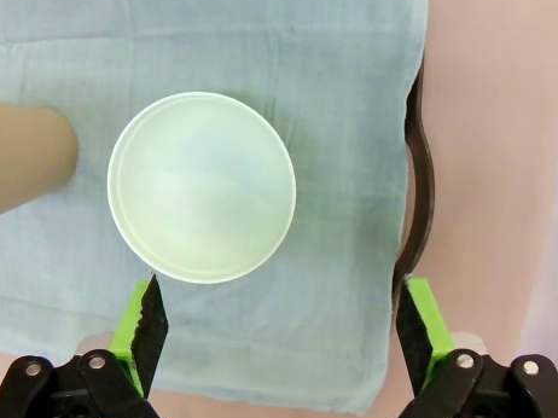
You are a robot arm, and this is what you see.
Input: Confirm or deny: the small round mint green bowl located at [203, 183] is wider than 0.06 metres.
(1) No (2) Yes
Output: 2
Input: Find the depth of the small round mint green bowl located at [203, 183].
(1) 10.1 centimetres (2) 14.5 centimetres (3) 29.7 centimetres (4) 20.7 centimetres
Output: 3
